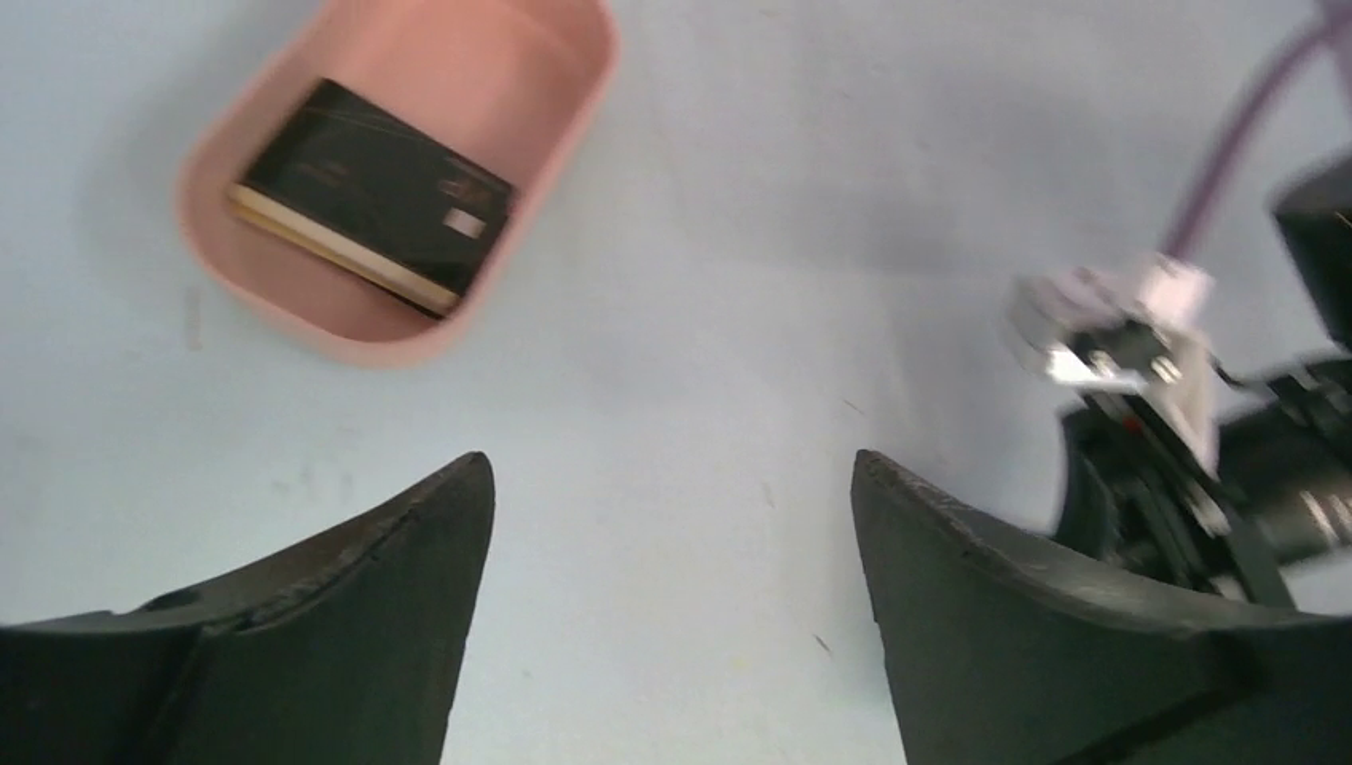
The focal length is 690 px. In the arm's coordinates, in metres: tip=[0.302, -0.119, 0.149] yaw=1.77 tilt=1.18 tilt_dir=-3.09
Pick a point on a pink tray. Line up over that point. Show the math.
Pink tray: at (490, 70)
Where the gripper would land: (552, 516)
Gap right in the picture ≈ -0.040 m
Gap up in the picture ≈ 0.199 m
Picture right, in the arm's axes = (cos(yaw), sin(yaw)) = (cos(1.77), sin(1.77)) = (-0.198, 0.980)
Picture up, in the arm's axes = (-sin(yaw), cos(yaw)) = (-0.980, -0.198)
Move = gap right * picture right + gap up * picture up = -0.040 * (-0.198, 0.980) + 0.199 * (-0.980, -0.198) = (-0.187, -0.079) m
Goal = tip + move = (0.302, -0.119) + (-0.187, -0.079) = (0.115, -0.198) m
Length of the move = sqrt((-0.187)^2 + (-0.079)^2) = 0.203 m
Lined up to begin with (within 0.02 m)? 0.203 >= 0.02, so no
